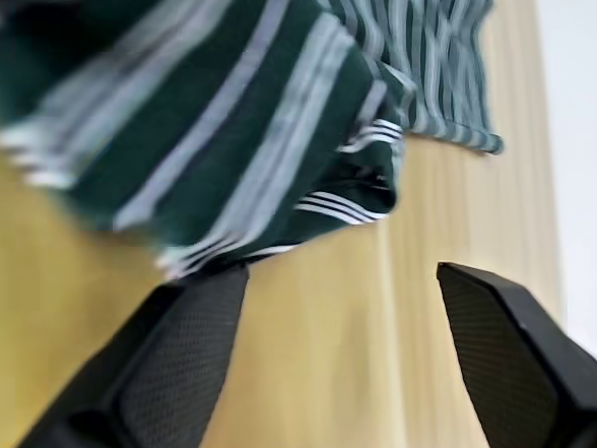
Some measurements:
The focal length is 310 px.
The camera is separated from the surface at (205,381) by 7 centimeters.
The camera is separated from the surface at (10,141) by 8 centimeters.
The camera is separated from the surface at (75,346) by 8 centimeters.
